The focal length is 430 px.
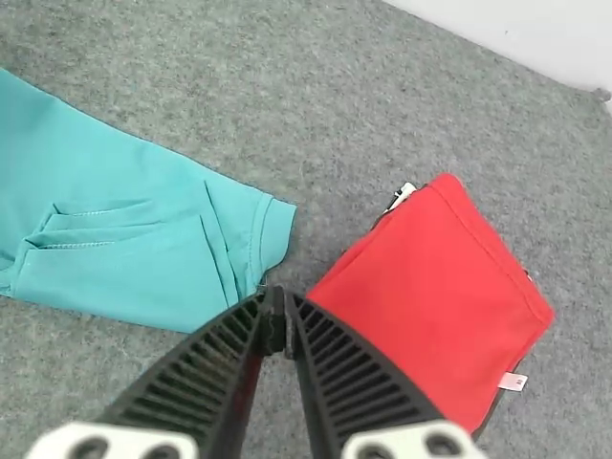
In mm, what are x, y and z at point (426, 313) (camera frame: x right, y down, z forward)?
(82, 61, 315)

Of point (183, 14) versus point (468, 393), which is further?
point (183, 14)

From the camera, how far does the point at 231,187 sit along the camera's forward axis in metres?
0.340

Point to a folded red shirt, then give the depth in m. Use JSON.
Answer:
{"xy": [430, 292], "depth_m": 0.321}

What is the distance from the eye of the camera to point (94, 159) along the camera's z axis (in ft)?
1.050

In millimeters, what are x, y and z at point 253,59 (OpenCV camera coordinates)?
(-57, -159, 404)

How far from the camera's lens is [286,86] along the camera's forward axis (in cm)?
40.7

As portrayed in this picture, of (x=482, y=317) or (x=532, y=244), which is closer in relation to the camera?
(x=482, y=317)

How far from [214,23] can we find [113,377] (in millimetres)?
314

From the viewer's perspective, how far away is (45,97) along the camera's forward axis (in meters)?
0.322

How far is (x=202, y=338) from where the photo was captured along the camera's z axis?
10.8 cm

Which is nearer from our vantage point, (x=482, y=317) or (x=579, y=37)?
(x=482, y=317)

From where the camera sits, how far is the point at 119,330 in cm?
29.1

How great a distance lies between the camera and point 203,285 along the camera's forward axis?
317mm

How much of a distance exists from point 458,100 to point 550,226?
0.562 ft

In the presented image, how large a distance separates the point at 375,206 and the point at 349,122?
0.088m

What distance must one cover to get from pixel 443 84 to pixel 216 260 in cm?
33.0

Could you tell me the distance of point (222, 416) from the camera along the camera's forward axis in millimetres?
84
